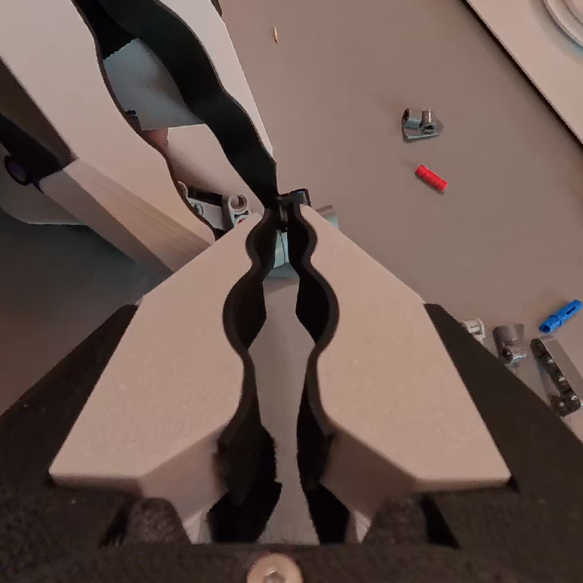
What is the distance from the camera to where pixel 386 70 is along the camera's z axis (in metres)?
0.230

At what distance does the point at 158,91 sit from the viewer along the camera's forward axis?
0.501 ft

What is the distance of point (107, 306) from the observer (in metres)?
0.168

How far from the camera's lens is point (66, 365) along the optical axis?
0.080m

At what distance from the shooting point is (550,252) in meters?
0.228

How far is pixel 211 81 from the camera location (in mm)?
140

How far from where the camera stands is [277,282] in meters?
0.187

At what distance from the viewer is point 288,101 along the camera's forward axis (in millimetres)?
210

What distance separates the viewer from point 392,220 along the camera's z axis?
0.209 m
